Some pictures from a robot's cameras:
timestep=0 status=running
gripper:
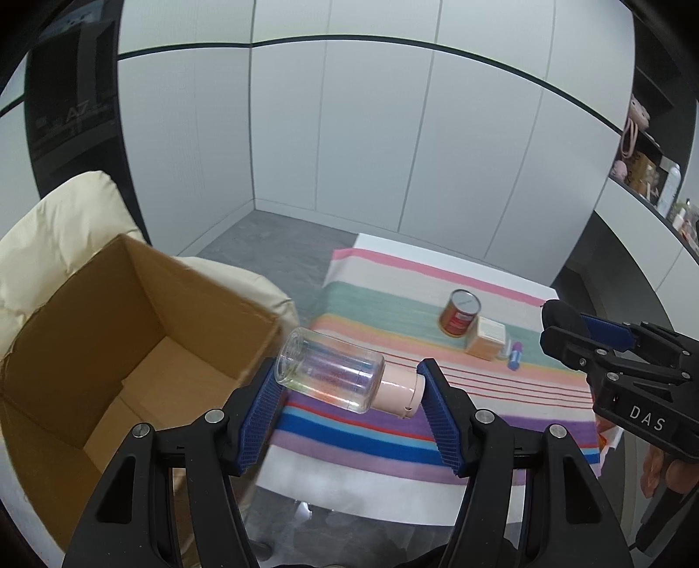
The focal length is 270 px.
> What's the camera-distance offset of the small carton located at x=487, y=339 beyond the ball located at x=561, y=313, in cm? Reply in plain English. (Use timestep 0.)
The distance from the camera to the small carton located at x=487, y=339 exceeds that to the ball located at x=561, y=313 by 22.3 centimeters.
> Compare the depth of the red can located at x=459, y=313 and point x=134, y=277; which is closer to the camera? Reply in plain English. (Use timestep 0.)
Between the red can located at x=459, y=313 and point x=134, y=277, the one closer to the camera is point x=134, y=277.
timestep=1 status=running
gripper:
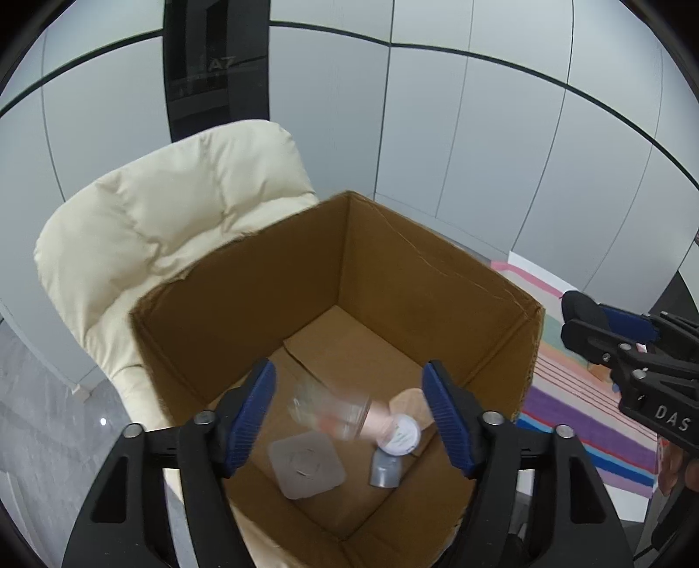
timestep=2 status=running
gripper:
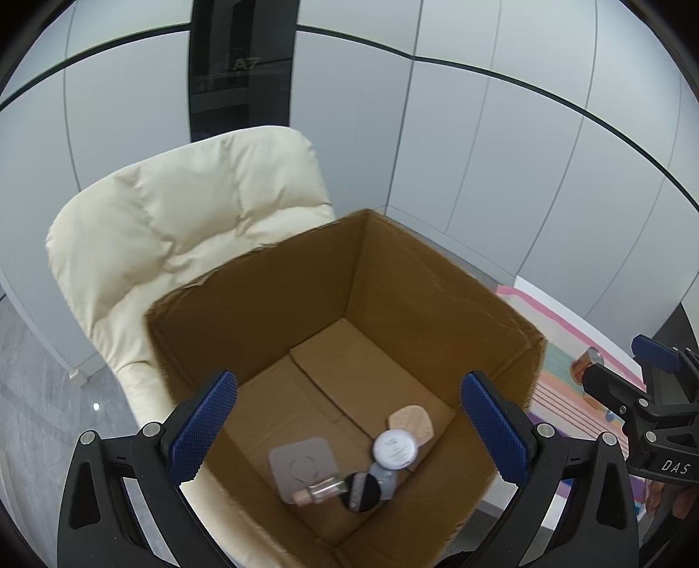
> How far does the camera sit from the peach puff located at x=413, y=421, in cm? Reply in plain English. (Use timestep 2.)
From the lens, the peach puff located at x=413, y=421 is about 34.2 centimeters away.
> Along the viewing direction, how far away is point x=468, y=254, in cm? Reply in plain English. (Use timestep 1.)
The range from the camera to point x=468, y=254 is 26.6 centimeters.
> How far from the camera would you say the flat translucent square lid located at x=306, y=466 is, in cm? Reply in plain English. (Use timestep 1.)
The camera is separated from the flat translucent square lid located at x=306, y=466 by 26.9 centimeters.
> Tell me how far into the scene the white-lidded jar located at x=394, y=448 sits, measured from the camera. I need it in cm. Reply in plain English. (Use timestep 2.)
From the lens, the white-lidded jar located at x=394, y=448 is about 30.1 centimeters away.
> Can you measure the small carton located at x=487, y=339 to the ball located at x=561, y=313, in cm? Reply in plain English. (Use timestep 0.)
Between the small carton located at x=487, y=339 and the ball located at x=561, y=313, the distance is 23.8 centimeters.
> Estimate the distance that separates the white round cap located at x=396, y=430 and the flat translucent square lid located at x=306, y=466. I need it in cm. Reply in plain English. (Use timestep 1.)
The white round cap located at x=396, y=430 and the flat translucent square lid located at x=306, y=466 are 11.8 centimeters apart.
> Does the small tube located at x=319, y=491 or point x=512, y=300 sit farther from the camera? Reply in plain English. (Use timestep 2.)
Out of the small tube located at x=319, y=491 and point x=512, y=300, the one further from the camera is point x=512, y=300.
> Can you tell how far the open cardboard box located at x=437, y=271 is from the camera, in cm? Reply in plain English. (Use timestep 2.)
The open cardboard box located at x=437, y=271 sits 30.9 centimeters from the camera.
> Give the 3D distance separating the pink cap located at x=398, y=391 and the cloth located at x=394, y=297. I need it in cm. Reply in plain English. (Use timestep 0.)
A straight line from the pink cap located at x=398, y=391 to the cloth located at x=394, y=297 would be 38.9 centimeters long.
